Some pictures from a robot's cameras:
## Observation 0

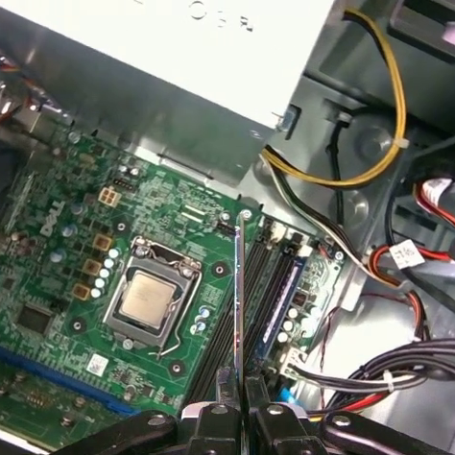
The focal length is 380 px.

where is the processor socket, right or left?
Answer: Left.
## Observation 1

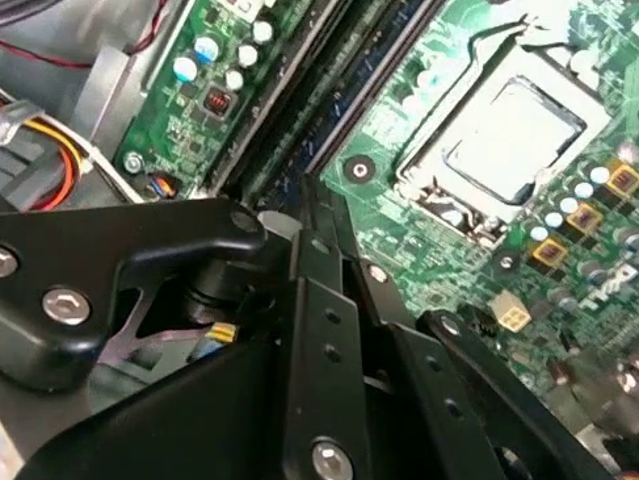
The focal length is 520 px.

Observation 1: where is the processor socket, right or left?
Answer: Right.
